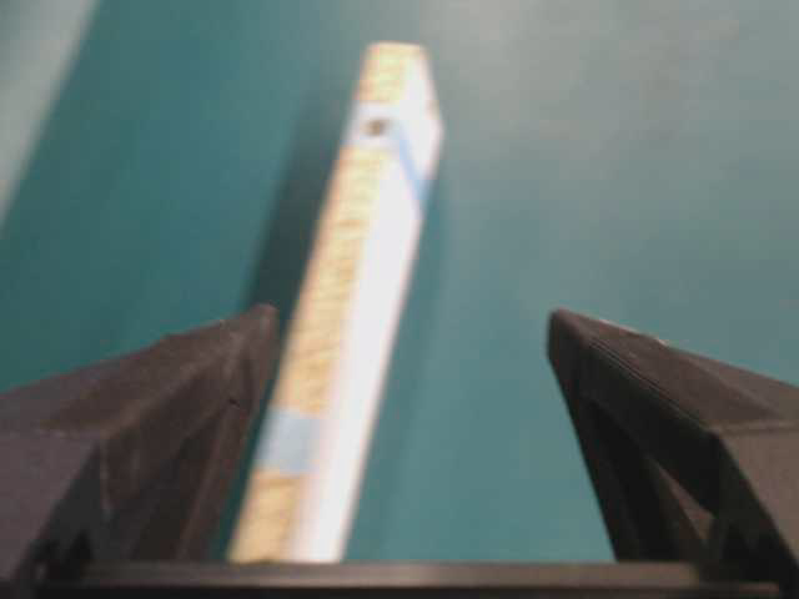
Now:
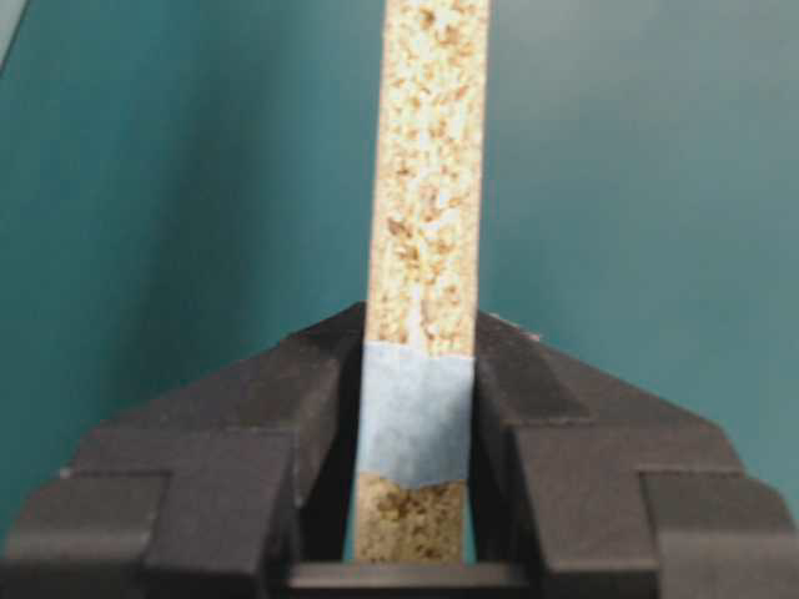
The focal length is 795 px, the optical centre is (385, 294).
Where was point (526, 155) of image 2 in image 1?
[487, 177]
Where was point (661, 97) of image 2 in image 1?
[594, 134]
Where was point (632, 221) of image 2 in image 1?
[569, 229]
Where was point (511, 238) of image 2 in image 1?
[473, 242]
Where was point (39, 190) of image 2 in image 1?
[87, 198]
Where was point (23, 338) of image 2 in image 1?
[68, 317]
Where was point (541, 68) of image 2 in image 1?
[500, 109]
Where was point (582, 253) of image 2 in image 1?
[529, 254]
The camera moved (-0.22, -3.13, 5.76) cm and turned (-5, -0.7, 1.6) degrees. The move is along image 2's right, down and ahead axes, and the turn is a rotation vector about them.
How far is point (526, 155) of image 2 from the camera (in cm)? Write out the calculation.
Match in image 1: (487, 177)
Lens distortion: small
With the camera's turn undone = (487, 177) rotated by (5, 0.7, -1.6) degrees = (494, 102)
Parallax in y = 102 - 155 = -53 px
Pixels from centre = 102 - 294 = -192 px
Depth = (focal length × move down - pixels from centre × move ahead) / parallax = (795 × (-3.13) - (-192) × 5.76) / (-53) = (-2488.35 - (-1105.92)) / (-53) = -1382.43 / (-53) = 26.1 cm
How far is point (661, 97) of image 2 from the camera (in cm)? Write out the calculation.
Match in image 1: (594, 134)
Lens distortion: small
With the camera's turn undone = (594, 134) rotated by (5, 0.7, -1.6) degrees = (604, 54)
Parallax in x = 604 - 661 = -57 px
Pixels from centre = 604 - 385 = 219 px
Depth = (focal length × move right - pixels from centre × move ahead) / parallax = (795 × (-0.22) - 219 × 5.76) / (-57) = (-174.9 - 1261.44) / (-57) = -1436.34 / (-57) = 25.2 cm
